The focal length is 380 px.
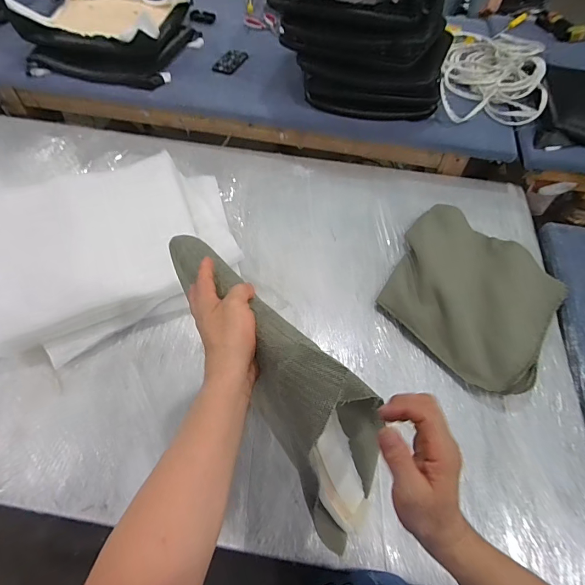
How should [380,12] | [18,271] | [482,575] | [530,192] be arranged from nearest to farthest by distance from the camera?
[482,575]
[18,271]
[380,12]
[530,192]

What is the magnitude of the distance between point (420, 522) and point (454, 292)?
2.392ft

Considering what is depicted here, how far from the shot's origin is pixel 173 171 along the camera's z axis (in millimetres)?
1183

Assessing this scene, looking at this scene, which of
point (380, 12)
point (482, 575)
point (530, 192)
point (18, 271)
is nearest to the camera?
point (482, 575)

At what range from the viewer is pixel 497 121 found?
131.3 centimetres

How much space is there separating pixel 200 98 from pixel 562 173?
4.032 ft

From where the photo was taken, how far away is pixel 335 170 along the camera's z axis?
1.353m

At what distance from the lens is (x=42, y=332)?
0.910 meters

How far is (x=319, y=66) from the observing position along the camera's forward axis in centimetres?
122.7

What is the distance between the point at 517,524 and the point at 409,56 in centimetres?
118.8

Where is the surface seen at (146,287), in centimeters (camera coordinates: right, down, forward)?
(-36.3, -1.0, 94.7)

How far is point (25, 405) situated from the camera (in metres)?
0.853

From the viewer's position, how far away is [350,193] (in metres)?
1.288

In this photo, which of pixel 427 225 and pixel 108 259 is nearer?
pixel 108 259

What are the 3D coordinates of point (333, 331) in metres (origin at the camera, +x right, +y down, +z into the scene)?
(0.105, 0.102, 0.983)

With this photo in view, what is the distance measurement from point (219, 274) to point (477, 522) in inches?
28.14

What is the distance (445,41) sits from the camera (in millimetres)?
1270

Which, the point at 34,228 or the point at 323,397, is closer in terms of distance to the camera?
the point at 323,397

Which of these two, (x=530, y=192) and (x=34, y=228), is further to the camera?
(x=530, y=192)

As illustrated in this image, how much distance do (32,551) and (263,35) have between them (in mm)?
2032

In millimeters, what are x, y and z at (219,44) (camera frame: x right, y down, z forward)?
(-287, -964, 1530)

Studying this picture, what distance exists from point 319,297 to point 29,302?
715 mm

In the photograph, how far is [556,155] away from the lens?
1.248m
